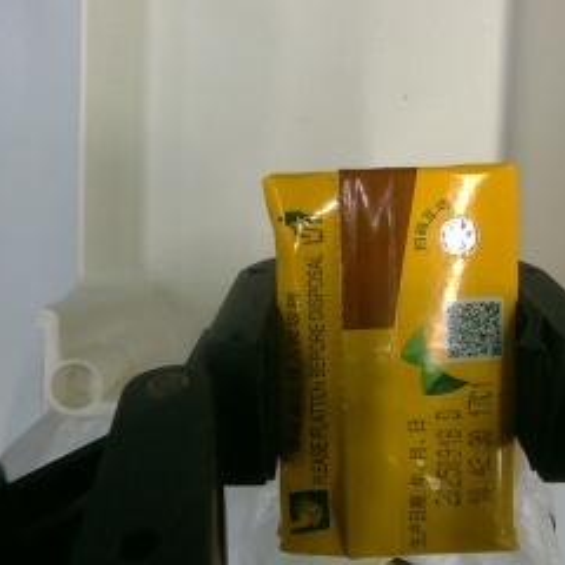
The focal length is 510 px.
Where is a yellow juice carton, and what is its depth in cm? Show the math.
Position in the image: (399, 234)
Edges: (283, 366), (511, 357)
Apparent size = √((511 − 283)² + (366 − 357)²) = 228 px
Real size ≈ 3.7 cm
Distance = focal length × real size ÷ apparent size = 510 × 3.7 ÷ 228 = 8.3 cm
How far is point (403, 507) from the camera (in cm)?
8.4
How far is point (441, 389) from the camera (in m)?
0.083
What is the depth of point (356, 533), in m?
0.085
